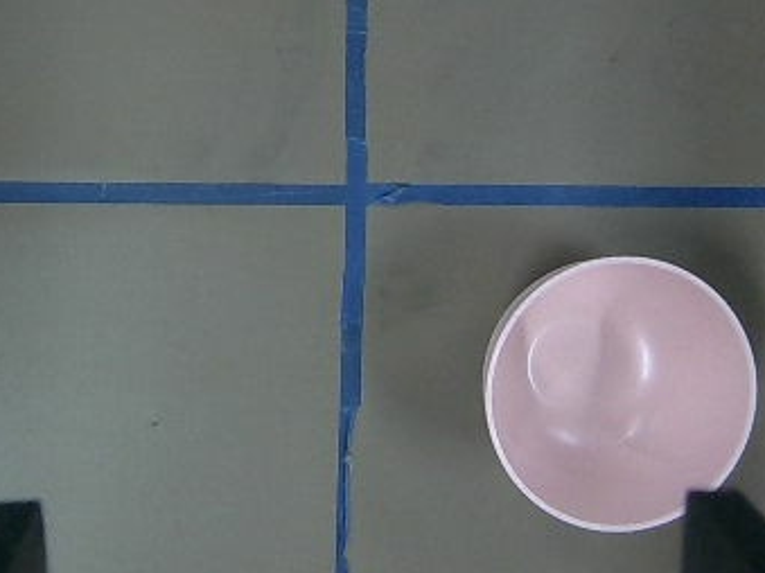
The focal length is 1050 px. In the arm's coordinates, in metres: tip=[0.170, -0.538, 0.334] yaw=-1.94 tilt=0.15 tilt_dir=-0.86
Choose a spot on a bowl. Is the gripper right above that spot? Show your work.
Bowl: at (619, 364)
Going straight down, the gripper lands at: (264, 285)
Gap right in the image ~ 0.169 m
Gap up in the image ~ -0.042 m
Image right, in the arm's axes = (cos(yaw), sin(yaw)) = (cos(-1.94), sin(-1.94)) = (-0.361, -0.933)
Image up, in the arm's axes = (-sin(yaw), cos(yaw)) = (0.933, -0.361)
Move = gap right * image right + gap up * image up = 0.169 * (-0.361, -0.933) + (-0.042) * (0.933, -0.361) = (-0.100, -0.143) m
New position = tip + move = (0.170, -0.538) + (-0.100, -0.143) = (0.070, -0.681) m
Length of the move = sqrt((-0.100)**2 + (-0.143)**2) = 0.174 m
Lined up (within 0.02 m)? 0.174 >= 0.02, so no
